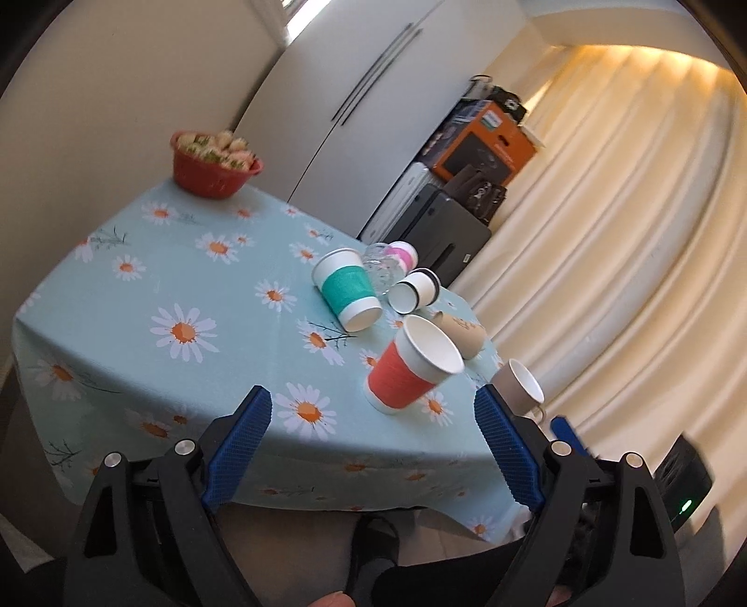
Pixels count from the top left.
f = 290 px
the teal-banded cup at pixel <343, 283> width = 0.062 meters
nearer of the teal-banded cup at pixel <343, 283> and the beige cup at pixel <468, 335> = The teal-banded cup
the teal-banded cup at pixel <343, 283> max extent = 0.110 meters
